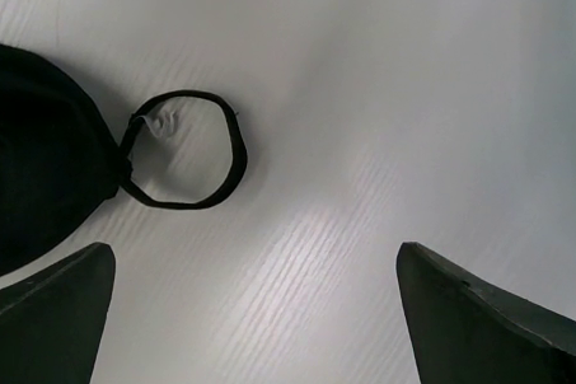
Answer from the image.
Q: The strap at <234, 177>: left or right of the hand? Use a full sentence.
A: Horizontally, the strap at <234, 177> is offset from the gripper to the left.
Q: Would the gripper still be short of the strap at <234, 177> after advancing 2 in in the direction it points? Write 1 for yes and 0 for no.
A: 1
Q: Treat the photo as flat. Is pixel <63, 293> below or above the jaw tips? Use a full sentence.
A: Pixel <63, 293> appears below the jaw tips in the photo.
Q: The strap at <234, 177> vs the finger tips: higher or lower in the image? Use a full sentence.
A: In the image, the strap at <234, 177> appears higher than the finger tips.
